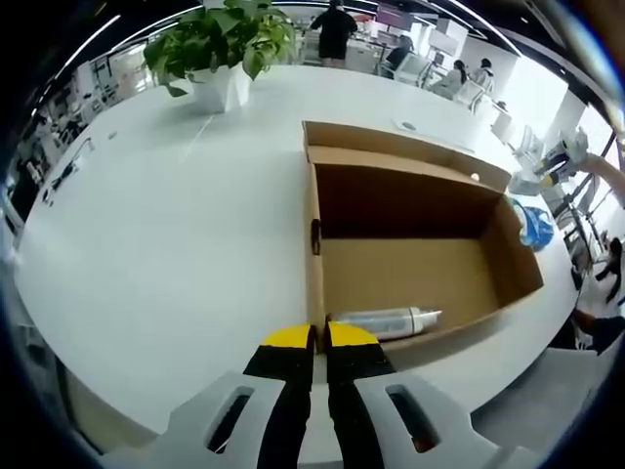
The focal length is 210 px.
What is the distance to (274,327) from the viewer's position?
181 millimetres

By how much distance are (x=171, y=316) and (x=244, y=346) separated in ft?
0.297

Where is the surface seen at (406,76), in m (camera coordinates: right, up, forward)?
(1.093, 1.960, 1.877)

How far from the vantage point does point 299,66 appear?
0.709m

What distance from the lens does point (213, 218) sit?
240mm

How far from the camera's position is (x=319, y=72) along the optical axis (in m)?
0.668

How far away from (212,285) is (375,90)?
77.5cm

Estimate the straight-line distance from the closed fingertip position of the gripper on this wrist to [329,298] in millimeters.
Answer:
80

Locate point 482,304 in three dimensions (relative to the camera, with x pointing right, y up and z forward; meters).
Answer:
(0.228, -0.101, 0.209)

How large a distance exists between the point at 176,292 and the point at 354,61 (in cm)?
309.9

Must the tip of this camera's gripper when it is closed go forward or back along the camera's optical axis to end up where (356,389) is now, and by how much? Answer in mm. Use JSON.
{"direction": "back", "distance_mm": 69}

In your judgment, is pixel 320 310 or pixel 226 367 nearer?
pixel 320 310

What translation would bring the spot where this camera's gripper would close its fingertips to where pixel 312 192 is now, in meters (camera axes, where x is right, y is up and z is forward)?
(-0.003, 0.080, 0.028)

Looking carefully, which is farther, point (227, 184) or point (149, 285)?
point (227, 184)

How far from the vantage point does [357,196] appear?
0.212 m

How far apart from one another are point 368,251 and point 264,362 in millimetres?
186

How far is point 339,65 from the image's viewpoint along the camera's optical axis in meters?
2.010

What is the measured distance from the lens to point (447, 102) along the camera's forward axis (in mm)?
782

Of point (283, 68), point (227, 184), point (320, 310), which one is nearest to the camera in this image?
point (320, 310)

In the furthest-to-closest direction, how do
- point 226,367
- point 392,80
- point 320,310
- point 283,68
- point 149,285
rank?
1. point 392,80
2. point 283,68
3. point 149,285
4. point 226,367
5. point 320,310

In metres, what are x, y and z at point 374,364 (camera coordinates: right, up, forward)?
(0.022, -0.054, 0.069)

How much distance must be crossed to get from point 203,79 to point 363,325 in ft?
1.679

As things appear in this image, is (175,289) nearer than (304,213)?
Yes

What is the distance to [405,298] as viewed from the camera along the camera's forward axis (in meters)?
0.208

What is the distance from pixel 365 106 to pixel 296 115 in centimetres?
21.3

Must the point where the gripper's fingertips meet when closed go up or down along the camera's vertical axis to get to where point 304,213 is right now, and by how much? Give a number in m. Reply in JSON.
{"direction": "up", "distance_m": 0.074}

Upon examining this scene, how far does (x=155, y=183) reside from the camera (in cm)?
26.3
